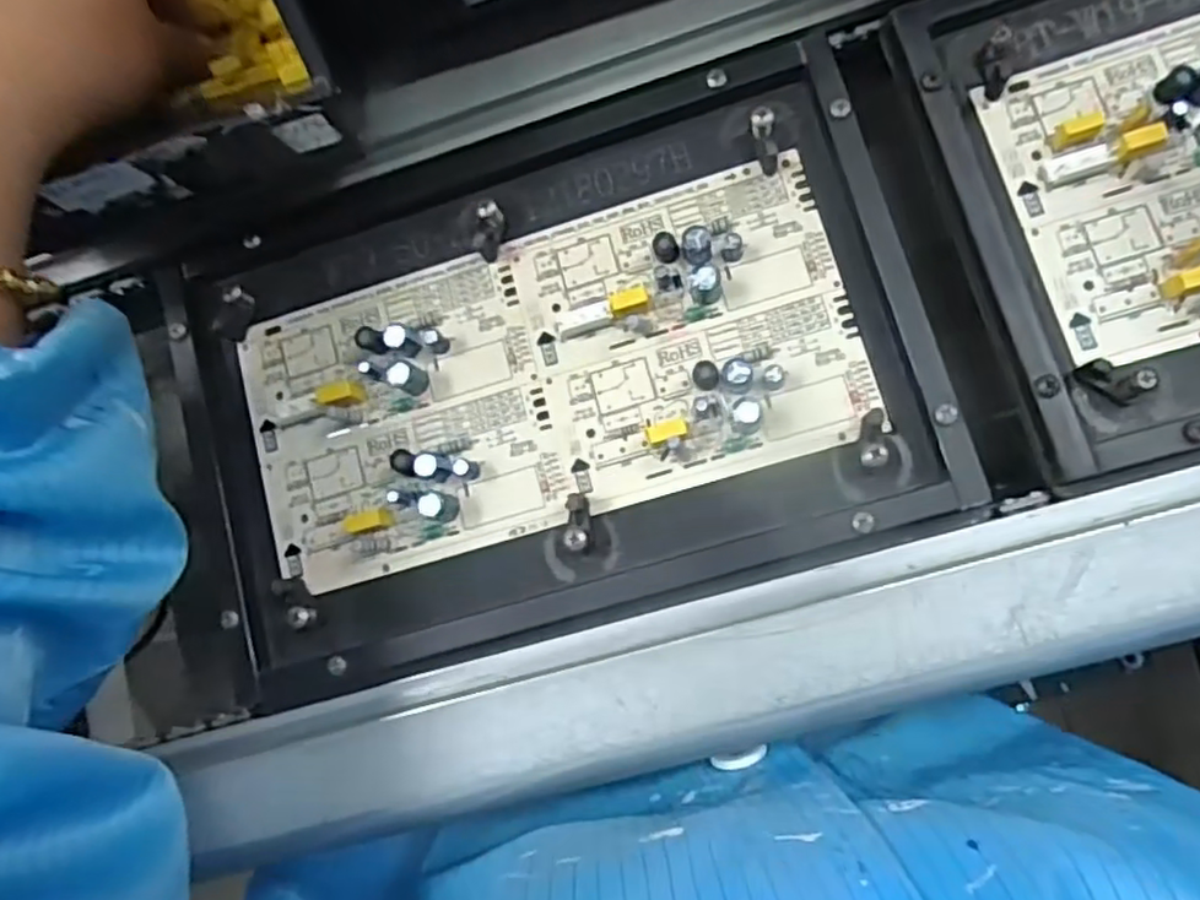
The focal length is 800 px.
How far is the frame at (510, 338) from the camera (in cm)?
28.0
